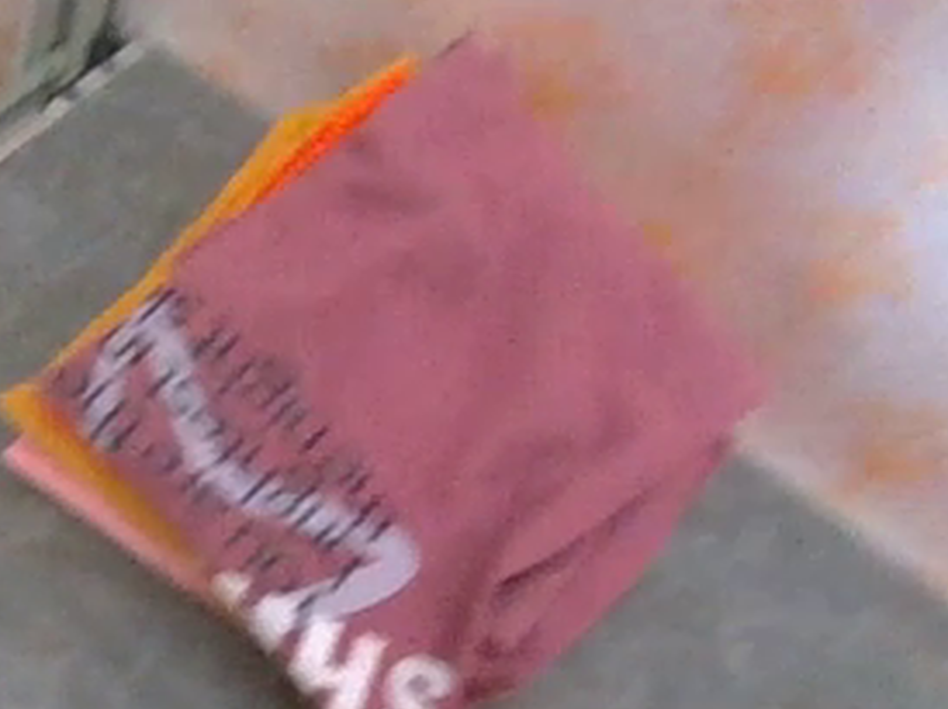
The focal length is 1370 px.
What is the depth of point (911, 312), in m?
0.555
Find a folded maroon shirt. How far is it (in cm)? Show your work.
Pixel: (409, 399)
Edges: (261, 208), (598, 617)
Span in pixels = sqrt((598 - 261)^2 + (617 - 208)^2) = 530 px
Actual span ≈ 18.8 cm
Depth = focal length * actual span / span in pixels = 1370 * 18.8 / 530 = 48.6 cm
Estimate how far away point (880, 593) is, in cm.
59.8
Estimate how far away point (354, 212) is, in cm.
47.1
